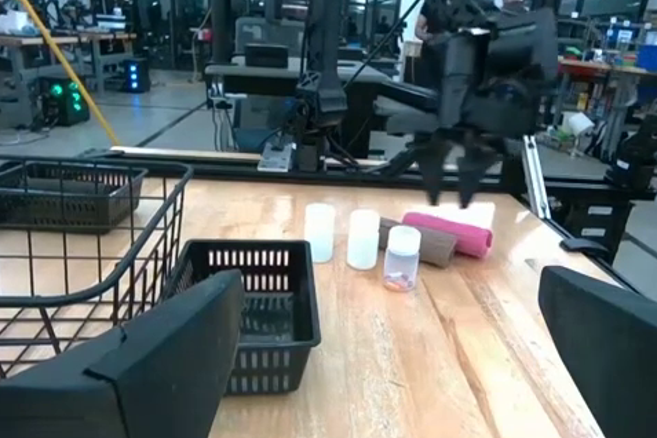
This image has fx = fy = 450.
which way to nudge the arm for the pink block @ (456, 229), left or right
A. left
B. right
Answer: B
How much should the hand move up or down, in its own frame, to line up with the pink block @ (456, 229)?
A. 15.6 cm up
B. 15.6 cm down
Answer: B
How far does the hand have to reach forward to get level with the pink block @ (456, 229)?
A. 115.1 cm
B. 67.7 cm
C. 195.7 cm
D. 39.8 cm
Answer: D
